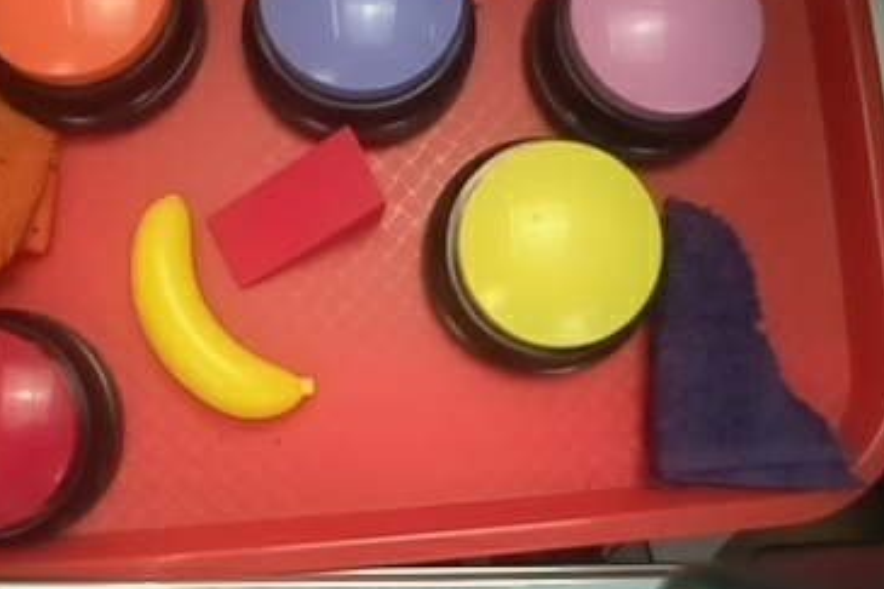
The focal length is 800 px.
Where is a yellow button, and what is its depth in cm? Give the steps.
Location: (555, 248)
Edges: (449, 244), (662, 244)
Apparent span = 662 - 449 = 213 px
True span: about 7.6 cm
Depth = focal length * true span / apparent span = 800 * 7.6 / 213 = 28.5 cm
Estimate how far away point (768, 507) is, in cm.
30.3
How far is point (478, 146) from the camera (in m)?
0.32
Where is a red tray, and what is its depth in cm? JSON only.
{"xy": [347, 473], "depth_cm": 30.8}
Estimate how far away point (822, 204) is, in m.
0.32
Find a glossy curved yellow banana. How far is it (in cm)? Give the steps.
Location: (202, 313)
Edges: (136, 232), (269, 417)
Apparent span = sqrt((269 - 136)^2 + (417 - 232)^2) = 228 px
True span: about 8.3 cm
Depth = focal length * true span / apparent span = 800 * 8.3 / 228 = 29.1 cm
